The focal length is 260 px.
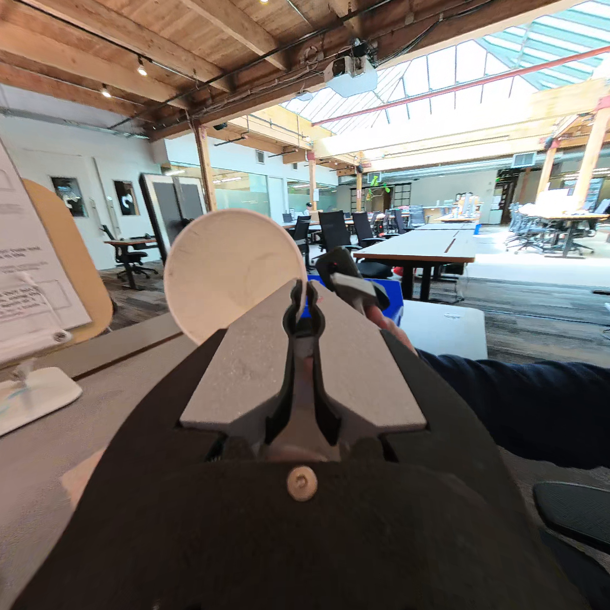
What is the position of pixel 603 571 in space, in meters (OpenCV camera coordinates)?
(0.351, 0.314, 0.302)

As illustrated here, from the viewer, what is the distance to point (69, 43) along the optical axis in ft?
11.984

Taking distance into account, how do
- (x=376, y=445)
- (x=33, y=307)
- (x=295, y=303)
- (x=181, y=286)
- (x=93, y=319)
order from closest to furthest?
(x=376, y=445), (x=295, y=303), (x=181, y=286), (x=33, y=307), (x=93, y=319)

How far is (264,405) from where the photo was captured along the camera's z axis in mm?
68

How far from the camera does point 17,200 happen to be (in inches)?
13.31

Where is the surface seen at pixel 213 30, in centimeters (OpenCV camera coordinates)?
(-126.9, -379.7, 354.3)

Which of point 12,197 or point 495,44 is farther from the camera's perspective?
point 495,44

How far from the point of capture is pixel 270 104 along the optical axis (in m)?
4.551

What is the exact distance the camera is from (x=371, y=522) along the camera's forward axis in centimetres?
4.5

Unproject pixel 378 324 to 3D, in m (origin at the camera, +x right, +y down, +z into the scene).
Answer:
(0.065, 0.018, 0.226)

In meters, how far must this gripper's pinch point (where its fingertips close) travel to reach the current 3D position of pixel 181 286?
0.079

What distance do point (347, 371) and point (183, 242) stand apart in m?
0.133

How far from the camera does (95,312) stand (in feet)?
1.243

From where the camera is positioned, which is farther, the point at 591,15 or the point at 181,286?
the point at 591,15

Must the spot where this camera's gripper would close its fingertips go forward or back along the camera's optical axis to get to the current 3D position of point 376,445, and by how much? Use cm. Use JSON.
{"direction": "back", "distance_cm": 9.4}

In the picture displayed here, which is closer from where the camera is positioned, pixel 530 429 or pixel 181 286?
pixel 181 286

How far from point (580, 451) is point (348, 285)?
31.9 cm

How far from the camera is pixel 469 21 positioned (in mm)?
2900

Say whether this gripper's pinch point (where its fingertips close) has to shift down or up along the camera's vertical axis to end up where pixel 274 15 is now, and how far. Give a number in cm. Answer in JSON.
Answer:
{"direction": "up", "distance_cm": 376.0}

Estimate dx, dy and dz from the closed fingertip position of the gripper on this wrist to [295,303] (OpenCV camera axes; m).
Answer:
(-0.004, 0.014, -0.033)

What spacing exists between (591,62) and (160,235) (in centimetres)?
684.5

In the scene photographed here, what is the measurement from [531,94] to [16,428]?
23.922 feet

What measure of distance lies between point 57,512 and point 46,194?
0.397 m

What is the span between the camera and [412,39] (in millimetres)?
3178

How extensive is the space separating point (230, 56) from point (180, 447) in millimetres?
5827

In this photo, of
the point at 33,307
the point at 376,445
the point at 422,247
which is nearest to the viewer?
the point at 376,445

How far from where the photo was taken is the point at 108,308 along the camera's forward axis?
39.4cm
